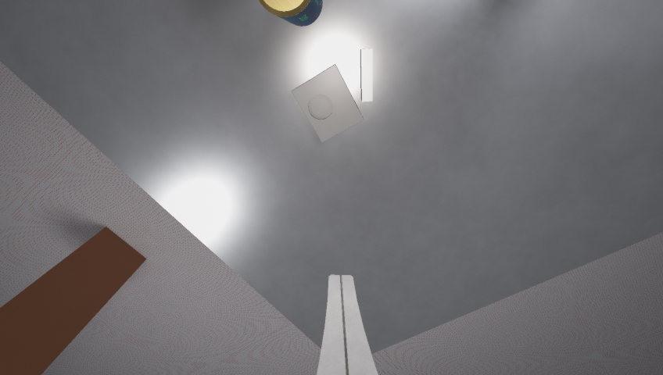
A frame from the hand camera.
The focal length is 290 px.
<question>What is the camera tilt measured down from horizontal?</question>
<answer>64 deg</answer>
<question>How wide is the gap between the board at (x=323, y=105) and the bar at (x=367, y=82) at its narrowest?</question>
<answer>0.009 m</answer>
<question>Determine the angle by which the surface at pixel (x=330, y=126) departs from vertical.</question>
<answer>90 deg</answer>
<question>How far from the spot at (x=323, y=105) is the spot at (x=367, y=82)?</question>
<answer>0.070 m</answer>
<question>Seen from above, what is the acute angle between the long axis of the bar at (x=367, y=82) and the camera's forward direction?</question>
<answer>7 deg</answer>
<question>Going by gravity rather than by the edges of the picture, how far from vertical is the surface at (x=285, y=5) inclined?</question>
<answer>90 deg</answer>
